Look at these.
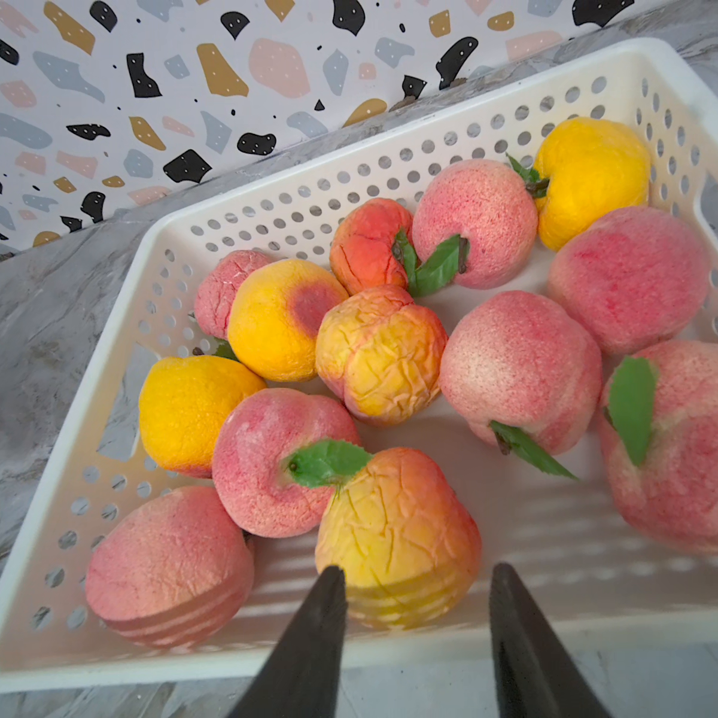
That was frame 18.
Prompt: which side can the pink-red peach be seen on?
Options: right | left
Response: right

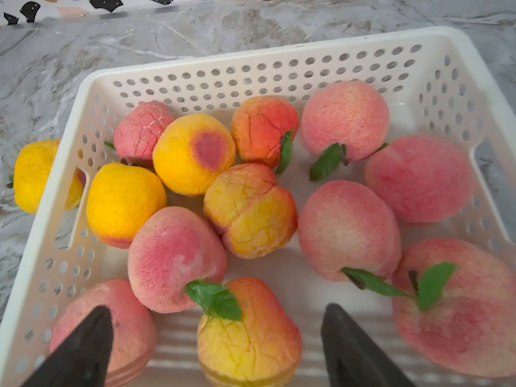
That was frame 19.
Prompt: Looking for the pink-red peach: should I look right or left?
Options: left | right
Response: right

